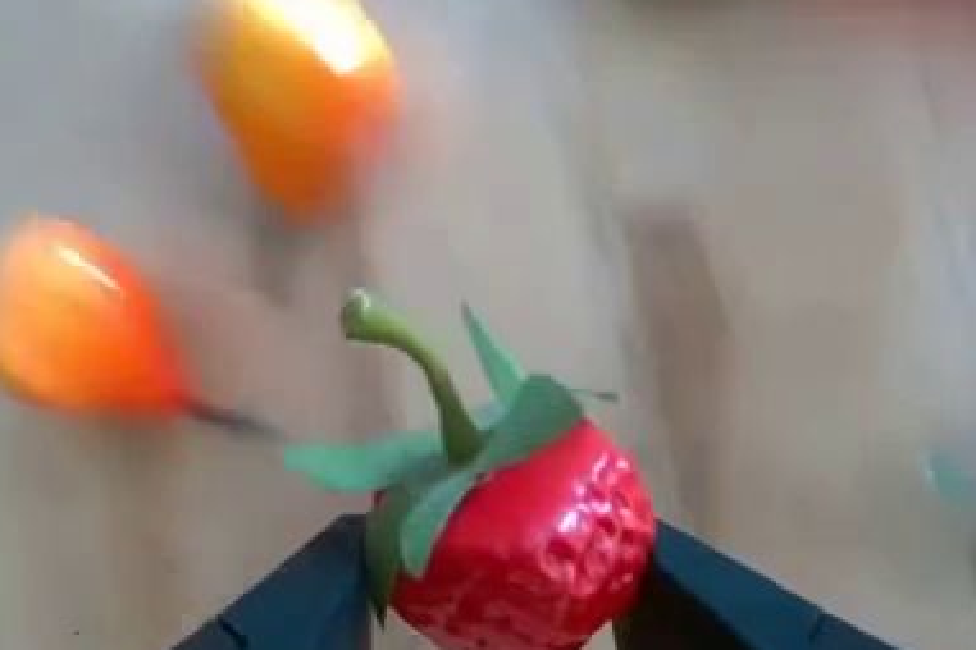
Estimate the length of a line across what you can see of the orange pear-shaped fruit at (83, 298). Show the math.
True span ~ 3.0 cm
Edge pixels: (75, 411), (88, 232)
Span in pixels = sqrt((88 - 75)**2 + (411 - 232)**2) = 179 px
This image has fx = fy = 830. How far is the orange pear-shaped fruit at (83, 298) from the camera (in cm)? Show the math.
Depth = focal length * true span / span in pixels = 830 * 3.0 / 179 = 13.9 cm
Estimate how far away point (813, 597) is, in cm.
13.3
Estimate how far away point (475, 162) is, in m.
0.144
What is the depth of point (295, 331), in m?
0.150
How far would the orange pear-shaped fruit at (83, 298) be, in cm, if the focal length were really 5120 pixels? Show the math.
Depth = focal length * true span / span in pixels = 5120 * 3.0 / 179 = 85.8 cm
